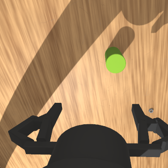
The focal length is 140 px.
Q1. Which way, and how far, should the hand shift sideways to be centered on the cylinder?
A1. Roughly 0.026 m to the right for the cylinder.

Q2. What move in the plane at right angles to the fingers makes the tool tip face the nut head-on?
A2. 0.127 m to the right and 0.112 m down should do it.

Q3. If the gripper moves 0.2 m in the direction it points, is it still short of the cylinder, or not? Write 1 for yes and 0 for no.
A3. 0

